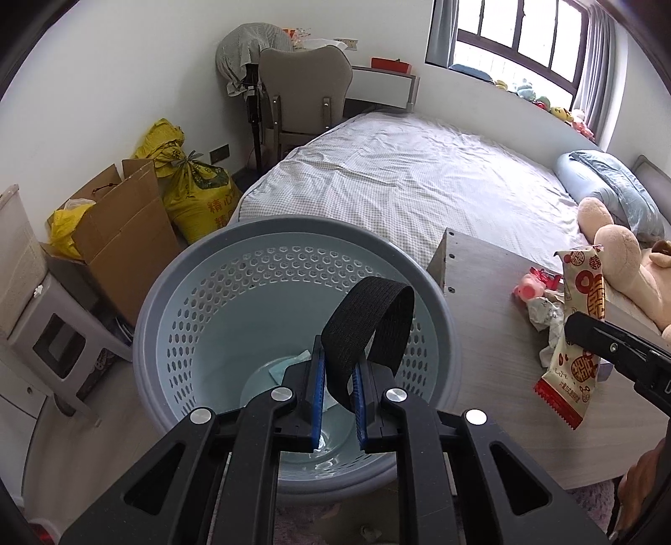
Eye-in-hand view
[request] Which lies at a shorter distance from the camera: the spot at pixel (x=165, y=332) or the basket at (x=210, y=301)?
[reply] spot at pixel (x=165, y=332)
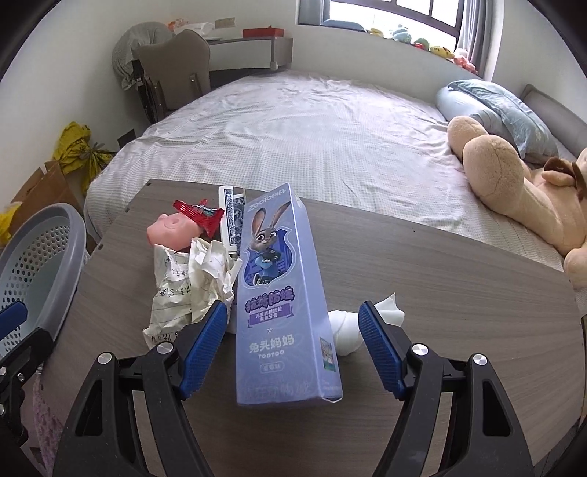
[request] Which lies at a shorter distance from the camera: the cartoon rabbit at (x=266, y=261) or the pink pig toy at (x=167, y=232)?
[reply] cartoon rabbit
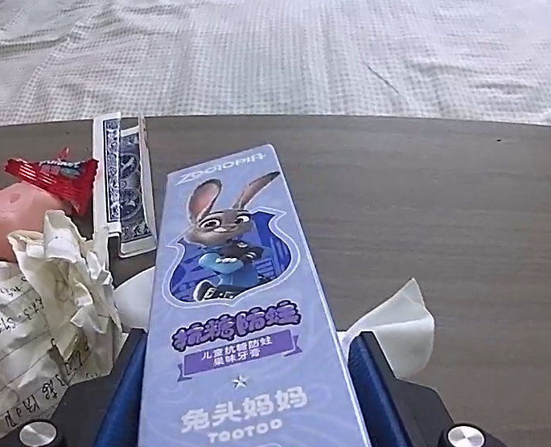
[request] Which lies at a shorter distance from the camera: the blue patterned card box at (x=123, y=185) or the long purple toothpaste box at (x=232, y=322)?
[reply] long purple toothpaste box
